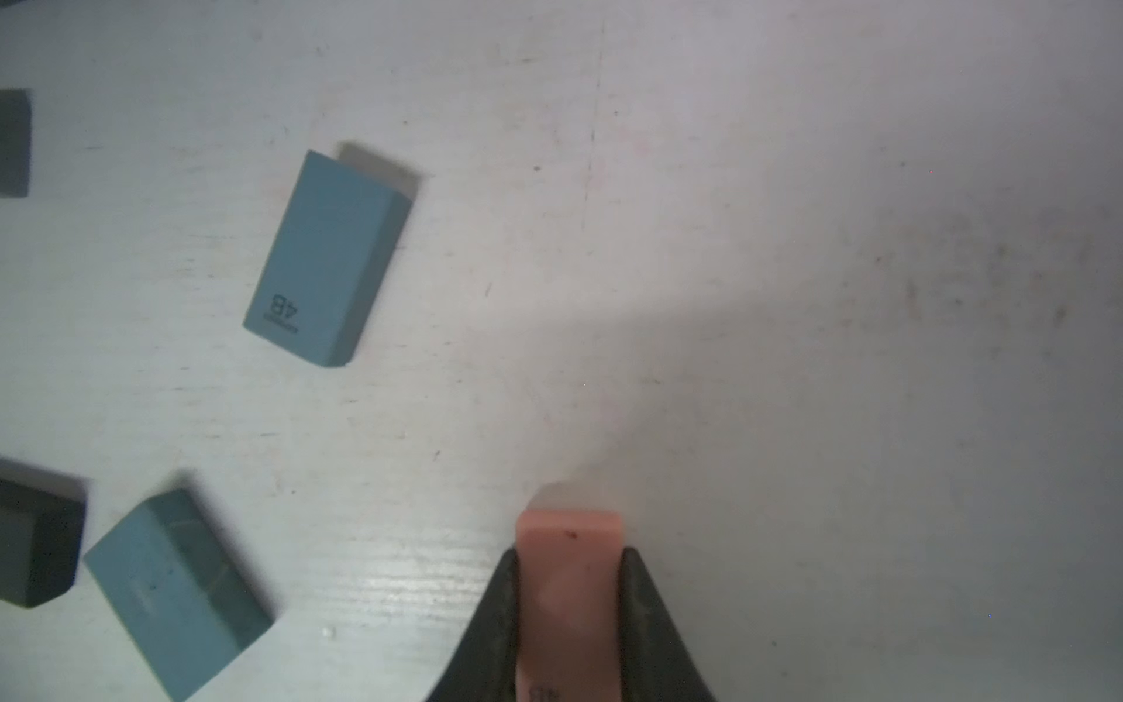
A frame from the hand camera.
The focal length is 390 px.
What's the length of the vector from the blue eraser seen at (345, 215) to the pink eraser seen at (567, 542), in inches?
3.1 inches.

Work out how far the blue eraser seen at (345, 215) is from the camera's viewpoint. In inches, please.
3.3 inches.

Tell me how long the blue eraser seen at (345, 215) is, end to end. In inches, please.
1.6 inches.

What's the range from the camera to the pink eraser seen at (567, 542), in inches?
3.2 inches.

